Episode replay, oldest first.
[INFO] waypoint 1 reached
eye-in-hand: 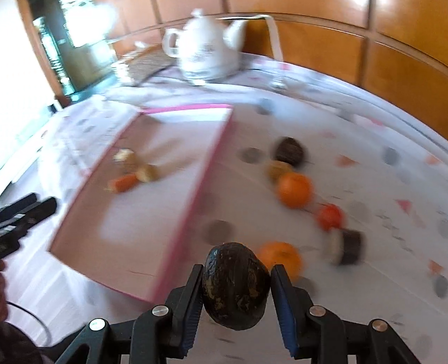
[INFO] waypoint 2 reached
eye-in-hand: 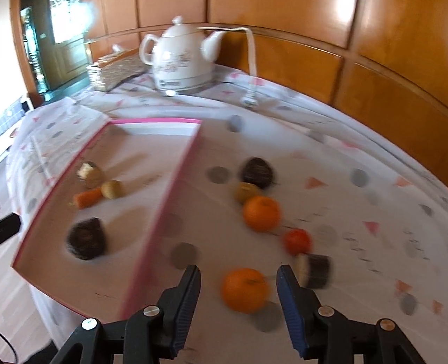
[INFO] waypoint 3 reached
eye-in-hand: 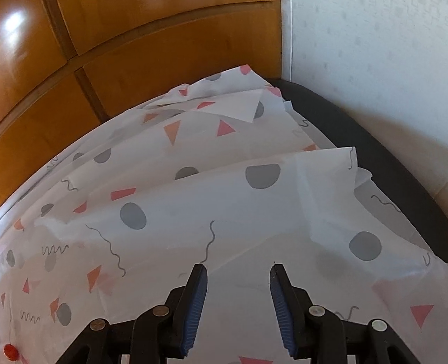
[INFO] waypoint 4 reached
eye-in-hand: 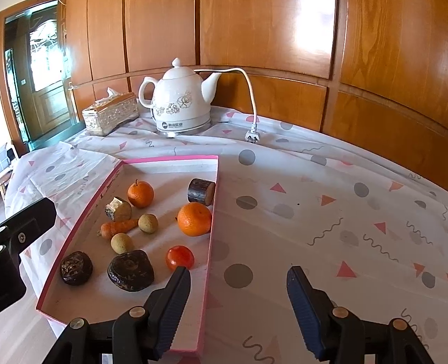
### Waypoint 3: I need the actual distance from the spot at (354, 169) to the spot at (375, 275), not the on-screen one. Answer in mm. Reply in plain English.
Around 114 millimeters.

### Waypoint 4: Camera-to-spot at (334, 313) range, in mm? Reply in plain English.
Approximately 62 millimeters.

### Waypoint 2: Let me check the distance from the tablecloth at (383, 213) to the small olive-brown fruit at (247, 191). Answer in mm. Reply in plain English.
approx 210 millimeters

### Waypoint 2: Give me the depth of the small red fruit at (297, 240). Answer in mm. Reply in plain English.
205 millimeters or so.

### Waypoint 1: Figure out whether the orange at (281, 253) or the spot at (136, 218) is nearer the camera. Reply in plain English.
It looks like the orange at (281, 253) is nearer.

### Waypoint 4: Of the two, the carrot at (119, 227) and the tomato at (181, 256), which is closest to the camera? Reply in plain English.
The tomato is closer to the camera.

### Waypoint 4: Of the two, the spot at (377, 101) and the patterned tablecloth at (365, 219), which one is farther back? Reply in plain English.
The more distant is the spot at (377, 101).

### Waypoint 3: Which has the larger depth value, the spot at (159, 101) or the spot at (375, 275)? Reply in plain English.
The spot at (159, 101) is more distant.

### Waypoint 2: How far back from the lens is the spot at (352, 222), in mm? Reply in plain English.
Close to 244 millimeters.

